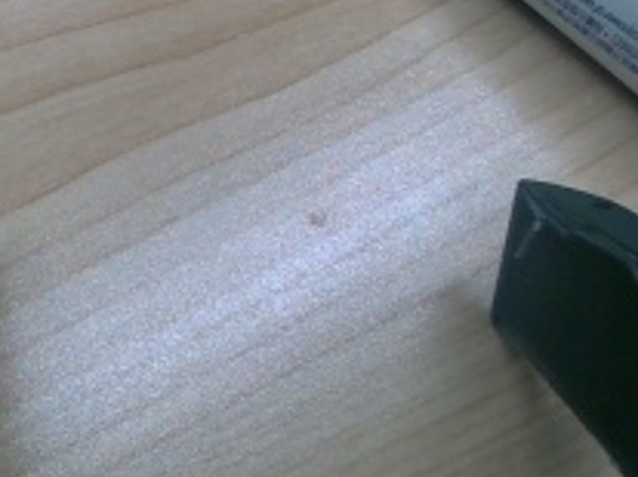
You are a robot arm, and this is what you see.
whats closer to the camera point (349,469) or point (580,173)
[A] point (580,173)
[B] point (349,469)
B
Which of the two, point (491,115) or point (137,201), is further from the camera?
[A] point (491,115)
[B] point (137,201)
A
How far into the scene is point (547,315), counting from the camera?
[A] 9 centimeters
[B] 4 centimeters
A
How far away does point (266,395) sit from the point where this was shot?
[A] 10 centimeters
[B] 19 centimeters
A
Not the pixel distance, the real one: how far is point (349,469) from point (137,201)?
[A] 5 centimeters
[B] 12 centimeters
A
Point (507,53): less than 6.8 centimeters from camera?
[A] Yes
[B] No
B
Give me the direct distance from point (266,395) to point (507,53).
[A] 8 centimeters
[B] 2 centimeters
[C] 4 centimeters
A
